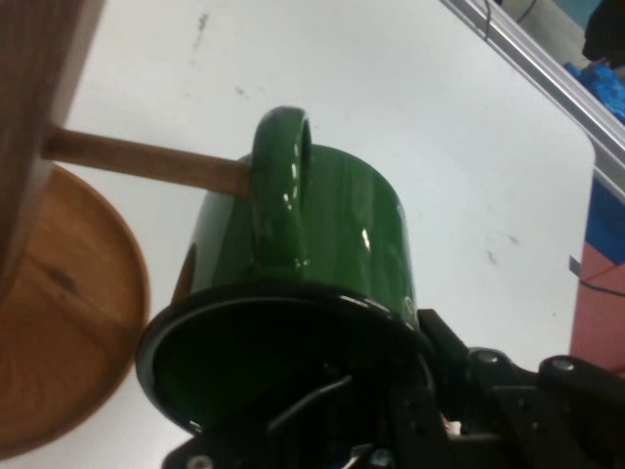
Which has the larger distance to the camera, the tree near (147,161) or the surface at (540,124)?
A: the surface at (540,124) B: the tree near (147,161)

A: the surface at (540,124)

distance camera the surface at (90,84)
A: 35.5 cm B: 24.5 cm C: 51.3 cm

A: 35.5 cm

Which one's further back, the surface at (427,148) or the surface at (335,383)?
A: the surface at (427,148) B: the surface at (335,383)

A: the surface at (427,148)

